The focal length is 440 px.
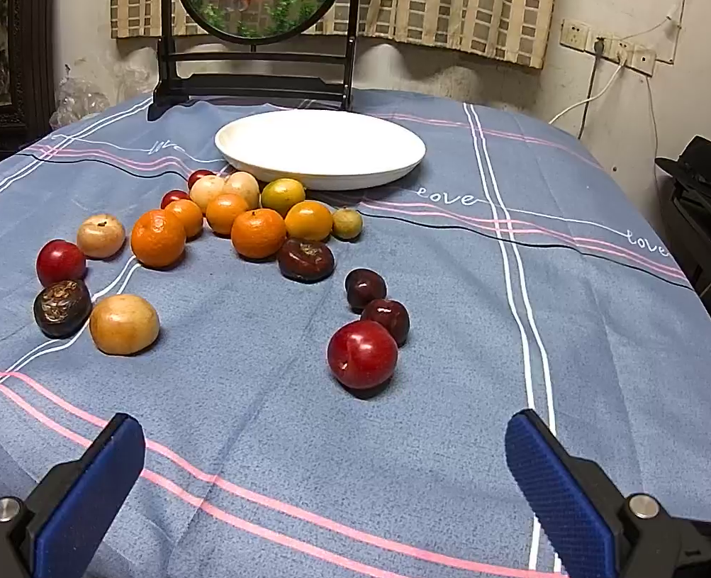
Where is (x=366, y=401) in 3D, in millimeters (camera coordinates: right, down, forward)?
(7, 65, 246)

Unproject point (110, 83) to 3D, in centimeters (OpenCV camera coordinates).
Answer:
(-96.0, -82.7, 139.6)

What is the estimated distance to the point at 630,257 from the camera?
400 millimetres

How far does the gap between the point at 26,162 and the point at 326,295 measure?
20.19 inches

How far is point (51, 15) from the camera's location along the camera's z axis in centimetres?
117.8

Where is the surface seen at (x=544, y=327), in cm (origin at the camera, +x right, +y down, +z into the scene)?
(14.4, 2.9, 30.9)

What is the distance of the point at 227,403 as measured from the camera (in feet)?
0.724

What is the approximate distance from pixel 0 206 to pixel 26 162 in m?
0.127

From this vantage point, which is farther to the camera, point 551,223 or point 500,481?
point 551,223

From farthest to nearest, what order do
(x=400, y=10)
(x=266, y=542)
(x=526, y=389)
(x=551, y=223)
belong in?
(x=400, y=10) → (x=551, y=223) → (x=526, y=389) → (x=266, y=542)

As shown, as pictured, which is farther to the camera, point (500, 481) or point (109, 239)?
point (109, 239)

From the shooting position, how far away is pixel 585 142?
4.103 feet

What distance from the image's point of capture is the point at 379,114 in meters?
0.718

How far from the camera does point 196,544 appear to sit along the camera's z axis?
0.152 meters

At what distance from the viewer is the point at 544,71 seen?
1.161 m

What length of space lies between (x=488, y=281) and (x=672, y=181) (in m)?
1.404

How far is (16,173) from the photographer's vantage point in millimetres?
455

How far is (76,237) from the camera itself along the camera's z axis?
351 mm

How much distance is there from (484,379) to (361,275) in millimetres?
113

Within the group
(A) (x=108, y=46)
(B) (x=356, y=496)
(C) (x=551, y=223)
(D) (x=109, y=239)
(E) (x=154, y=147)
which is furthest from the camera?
(A) (x=108, y=46)

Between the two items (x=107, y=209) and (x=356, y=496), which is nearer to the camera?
(x=356, y=496)

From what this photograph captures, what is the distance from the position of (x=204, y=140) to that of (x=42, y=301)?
15.28 inches

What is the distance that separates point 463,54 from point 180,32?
941mm
